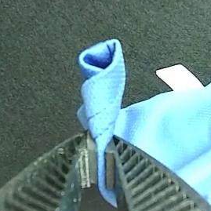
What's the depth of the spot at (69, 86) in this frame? approx. 23.3 cm
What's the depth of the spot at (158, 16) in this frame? approx. 21.1 cm
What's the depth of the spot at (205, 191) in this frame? approx. 20.3 cm
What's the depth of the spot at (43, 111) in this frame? approx. 24.1 cm
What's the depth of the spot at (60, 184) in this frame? approx. 10.2 cm
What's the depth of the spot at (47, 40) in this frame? approx. 22.8 cm
